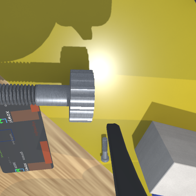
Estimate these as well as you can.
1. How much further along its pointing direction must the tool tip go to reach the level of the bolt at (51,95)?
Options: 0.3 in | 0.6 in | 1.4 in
1.4 in
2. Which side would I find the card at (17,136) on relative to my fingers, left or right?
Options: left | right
left
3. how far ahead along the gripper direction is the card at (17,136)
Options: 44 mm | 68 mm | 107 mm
44 mm
